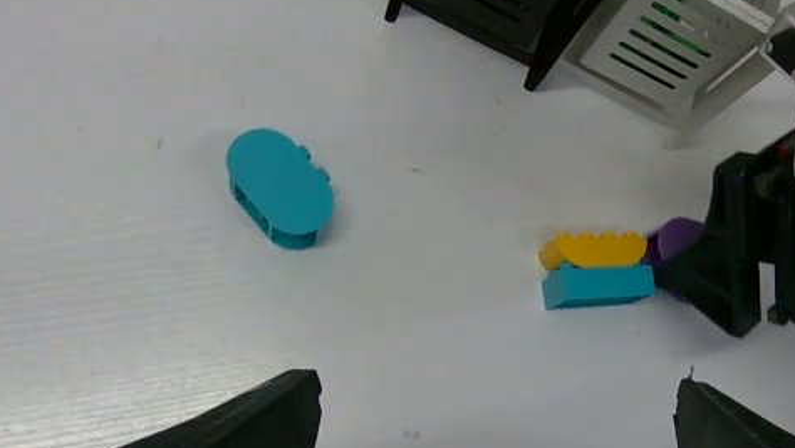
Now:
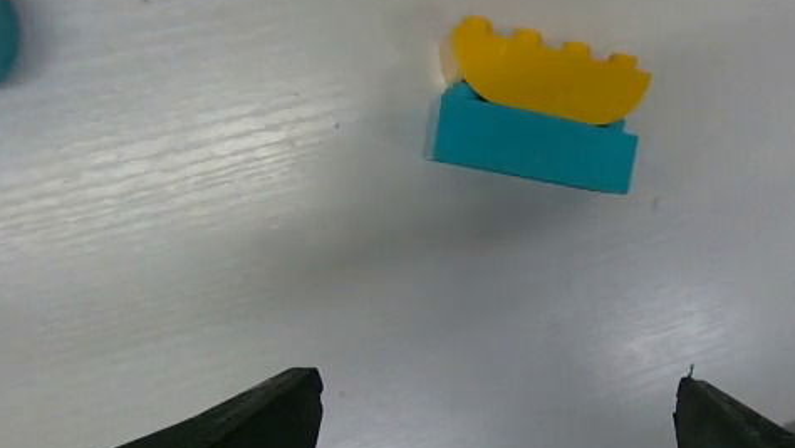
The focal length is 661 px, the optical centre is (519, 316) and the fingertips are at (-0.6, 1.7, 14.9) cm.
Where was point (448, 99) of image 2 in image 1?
[561, 267]
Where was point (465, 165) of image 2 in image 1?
[570, 299]
